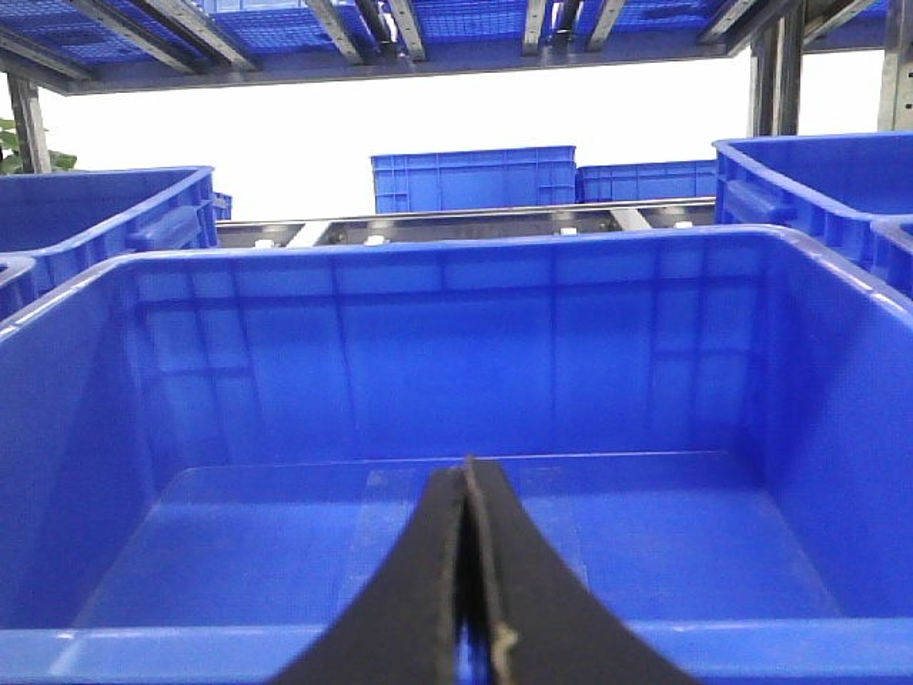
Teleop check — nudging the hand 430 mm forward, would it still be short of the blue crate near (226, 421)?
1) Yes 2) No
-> 2)
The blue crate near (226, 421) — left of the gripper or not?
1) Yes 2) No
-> 1)
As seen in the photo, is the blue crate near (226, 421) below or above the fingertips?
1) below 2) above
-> 2)
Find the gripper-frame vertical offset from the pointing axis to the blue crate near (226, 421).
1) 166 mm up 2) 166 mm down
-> 2)
